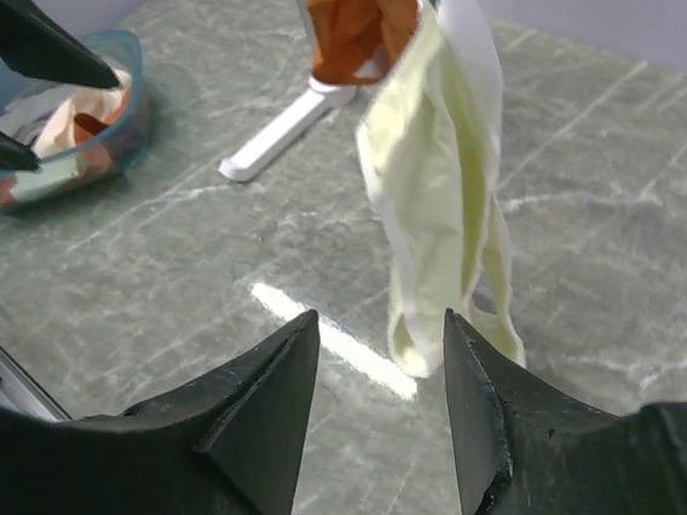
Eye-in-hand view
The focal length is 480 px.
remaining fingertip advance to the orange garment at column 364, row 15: 13.1 inches
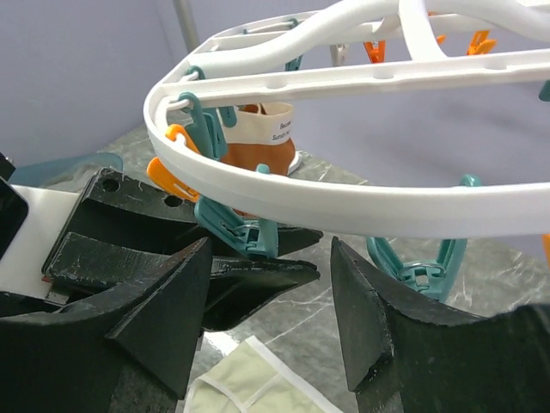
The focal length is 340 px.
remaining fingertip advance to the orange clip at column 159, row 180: 1.6 inches
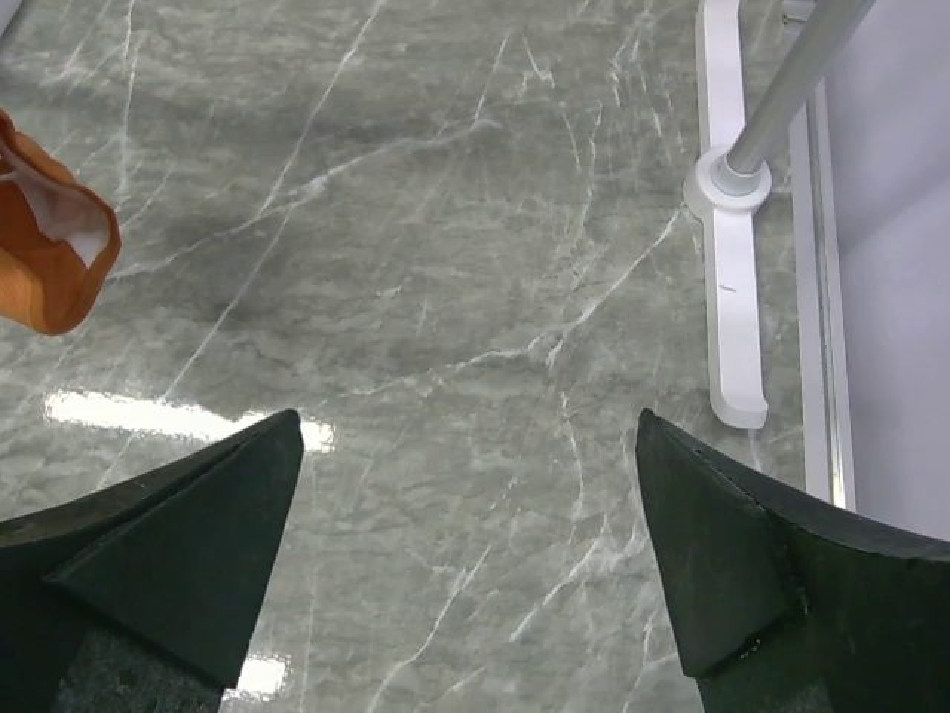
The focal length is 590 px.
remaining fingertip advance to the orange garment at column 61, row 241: 6.1 inches
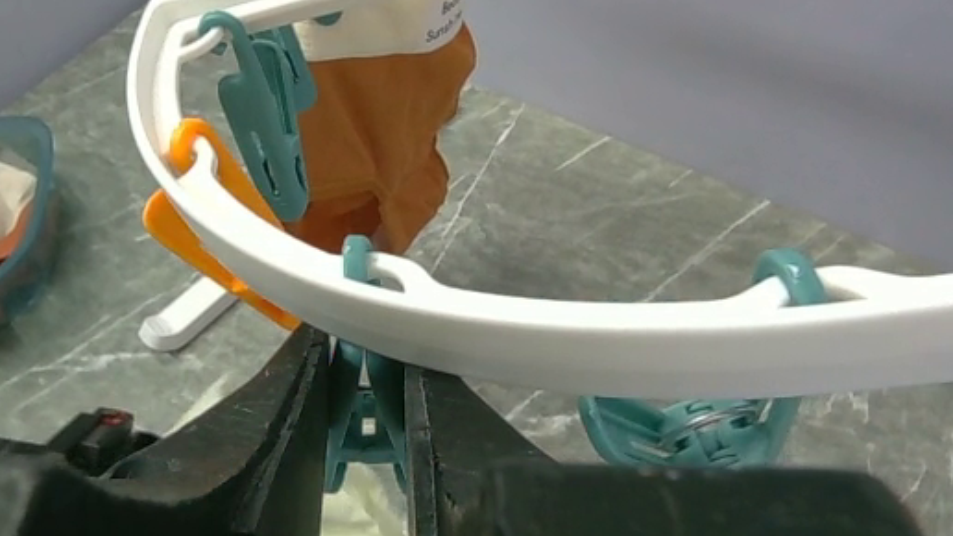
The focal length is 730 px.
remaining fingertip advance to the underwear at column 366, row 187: 4.6 inches
